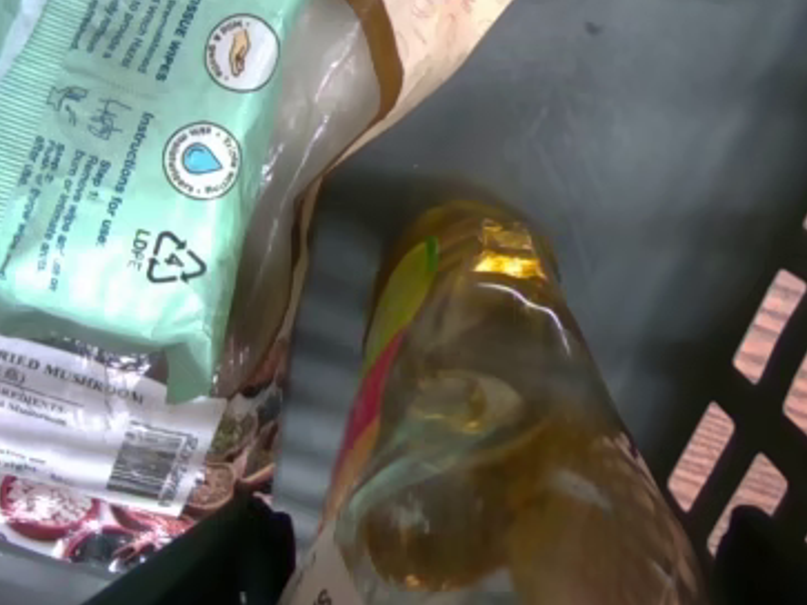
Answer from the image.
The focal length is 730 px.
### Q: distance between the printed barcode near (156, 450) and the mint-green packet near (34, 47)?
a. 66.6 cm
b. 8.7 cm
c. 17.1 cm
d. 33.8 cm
b

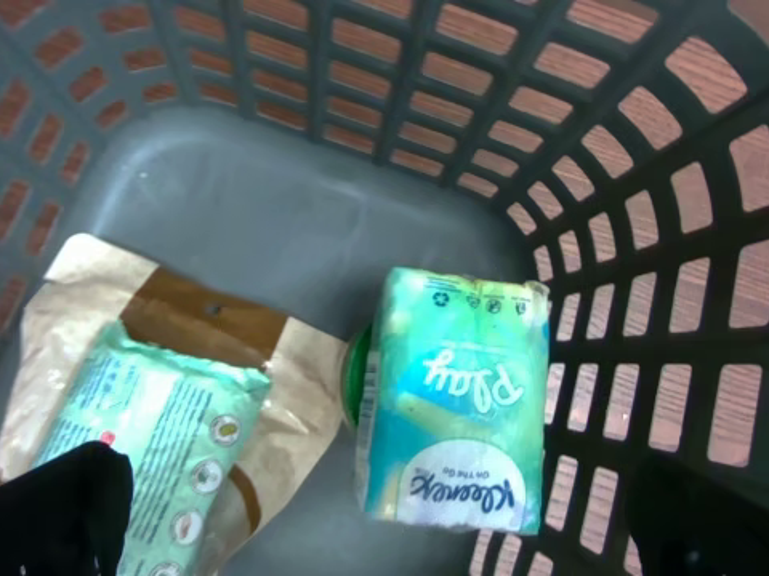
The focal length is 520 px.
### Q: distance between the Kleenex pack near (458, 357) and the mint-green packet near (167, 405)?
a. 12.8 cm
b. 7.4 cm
a

